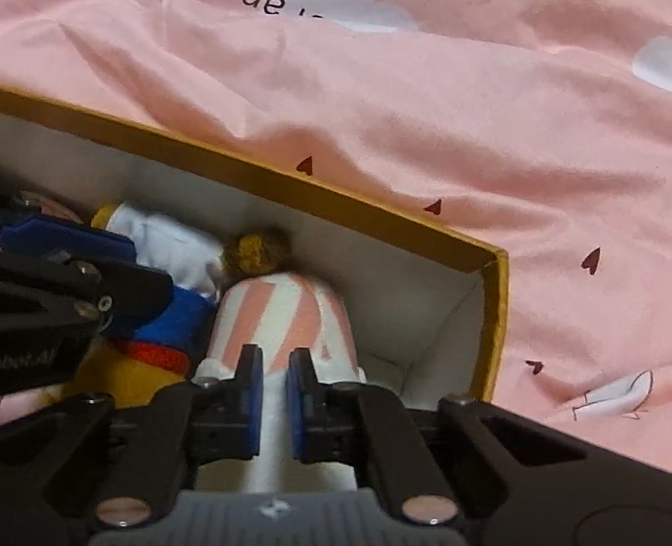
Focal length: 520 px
The depth at point 90,418 is 7.9 cm.
Point 116,90 lies at roughly 29.1 cm from the camera.
Out of point 83,6 and point 250,182, the one further from the camera is point 83,6.
